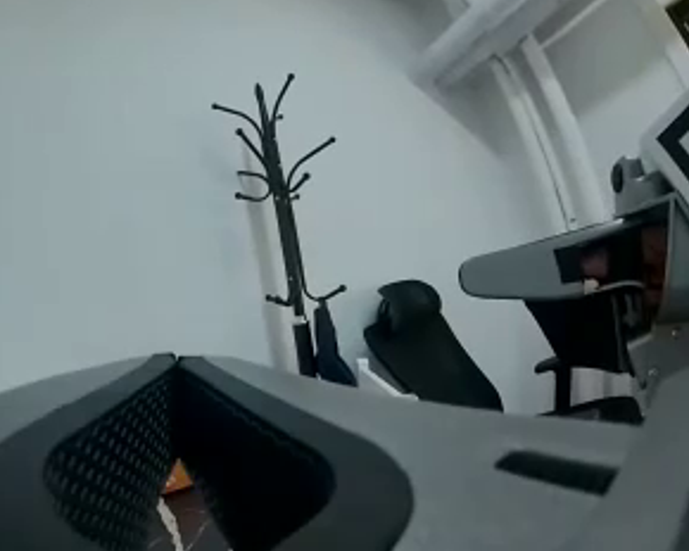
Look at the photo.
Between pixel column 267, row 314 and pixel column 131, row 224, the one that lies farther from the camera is pixel column 267, row 314.
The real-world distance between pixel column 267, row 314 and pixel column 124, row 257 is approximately 20.2 inches.
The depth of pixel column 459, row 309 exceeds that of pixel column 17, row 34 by 39.7 inches.
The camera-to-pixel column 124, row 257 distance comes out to 38.0 inches.
